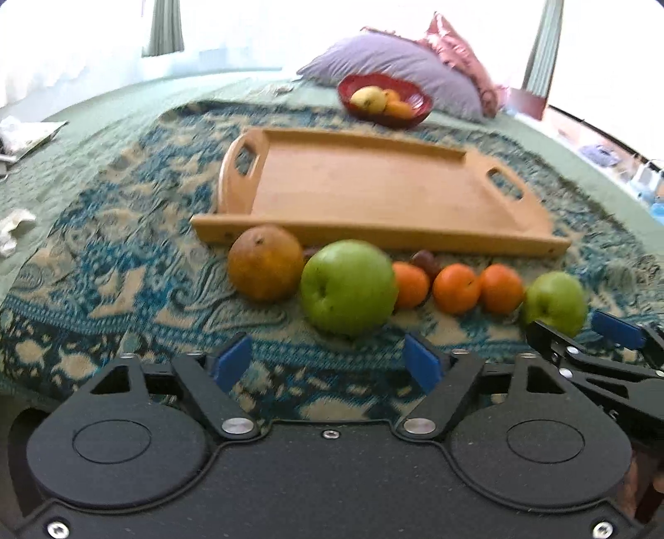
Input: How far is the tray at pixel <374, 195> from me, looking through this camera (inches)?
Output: Roughly 12.7 in from the viewpoint.
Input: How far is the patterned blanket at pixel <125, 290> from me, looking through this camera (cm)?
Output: Roughly 19.0 cm from the viewpoint.
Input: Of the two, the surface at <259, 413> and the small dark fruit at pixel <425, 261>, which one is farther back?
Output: The small dark fruit at pixel <425, 261>, by depth.
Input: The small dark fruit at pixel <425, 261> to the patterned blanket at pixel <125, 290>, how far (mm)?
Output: approx 223 mm
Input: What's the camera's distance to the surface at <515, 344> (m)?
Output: Roughly 0.191 m.
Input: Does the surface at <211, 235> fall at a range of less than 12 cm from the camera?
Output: no
